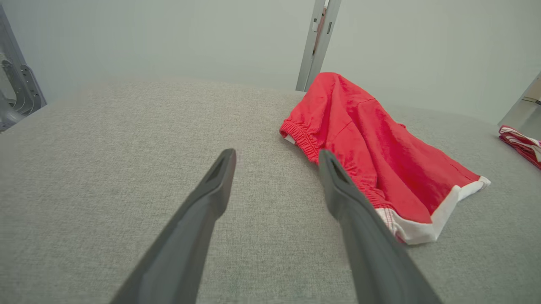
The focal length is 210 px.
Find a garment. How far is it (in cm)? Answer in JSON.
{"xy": [414, 183], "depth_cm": 22.3}
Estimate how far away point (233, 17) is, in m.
0.65
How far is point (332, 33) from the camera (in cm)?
69.2
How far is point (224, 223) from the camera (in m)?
0.19
